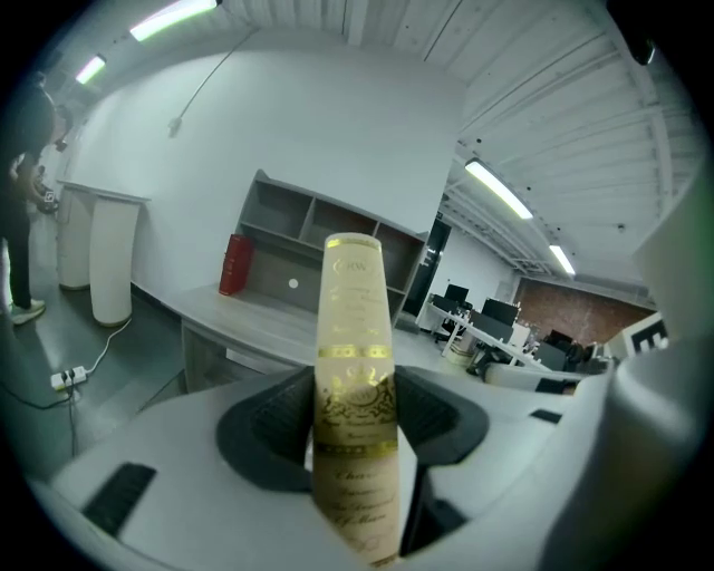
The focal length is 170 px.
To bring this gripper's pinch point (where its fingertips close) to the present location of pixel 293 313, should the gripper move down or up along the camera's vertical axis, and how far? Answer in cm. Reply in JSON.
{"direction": "down", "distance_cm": 8.5}

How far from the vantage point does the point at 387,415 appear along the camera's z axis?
77 millimetres

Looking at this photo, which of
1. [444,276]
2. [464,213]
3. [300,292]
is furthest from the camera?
[444,276]

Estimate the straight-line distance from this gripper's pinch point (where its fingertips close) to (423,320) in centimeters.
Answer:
374.9

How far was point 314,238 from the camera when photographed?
0.83 m

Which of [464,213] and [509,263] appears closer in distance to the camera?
[464,213]

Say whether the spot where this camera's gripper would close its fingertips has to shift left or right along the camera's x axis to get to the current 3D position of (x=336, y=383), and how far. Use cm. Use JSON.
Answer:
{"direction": "left", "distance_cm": 1.9}

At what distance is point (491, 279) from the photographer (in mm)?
3602

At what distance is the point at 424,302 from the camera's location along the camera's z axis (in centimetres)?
344.3

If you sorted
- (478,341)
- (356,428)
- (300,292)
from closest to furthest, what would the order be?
(356,428), (300,292), (478,341)

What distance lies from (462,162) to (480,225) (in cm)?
185.9

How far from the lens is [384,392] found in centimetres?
8.3

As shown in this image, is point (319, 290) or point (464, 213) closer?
point (319, 290)

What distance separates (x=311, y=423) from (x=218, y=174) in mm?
1193

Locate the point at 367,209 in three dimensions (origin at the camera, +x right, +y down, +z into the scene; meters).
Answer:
(0.053, -0.398, 0.831)

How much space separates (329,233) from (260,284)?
461 mm

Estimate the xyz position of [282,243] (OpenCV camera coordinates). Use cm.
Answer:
(-37.7, -21.1, 79.9)

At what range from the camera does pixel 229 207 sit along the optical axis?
2.402 ft

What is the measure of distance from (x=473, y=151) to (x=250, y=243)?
8.003ft

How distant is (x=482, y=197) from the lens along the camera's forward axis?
2129mm

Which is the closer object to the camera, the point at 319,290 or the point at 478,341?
the point at 319,290

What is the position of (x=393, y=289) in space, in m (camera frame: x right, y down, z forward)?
(0.172, 0.020, 0.795)

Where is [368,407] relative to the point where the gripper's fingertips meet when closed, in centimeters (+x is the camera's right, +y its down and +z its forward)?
(-0.2, 1.1, -3.4)

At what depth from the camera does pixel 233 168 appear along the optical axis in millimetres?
690

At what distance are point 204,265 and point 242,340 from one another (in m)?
0.68

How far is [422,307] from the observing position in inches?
136.04

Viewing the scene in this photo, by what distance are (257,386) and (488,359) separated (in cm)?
334.5
